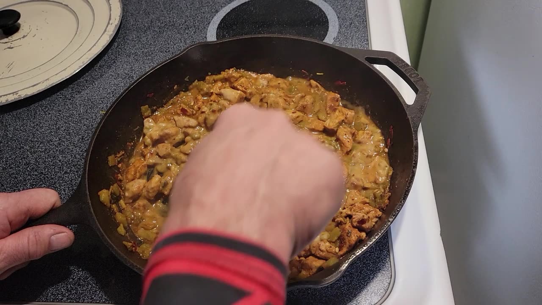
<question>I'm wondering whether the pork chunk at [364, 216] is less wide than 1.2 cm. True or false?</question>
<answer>False.</answer>
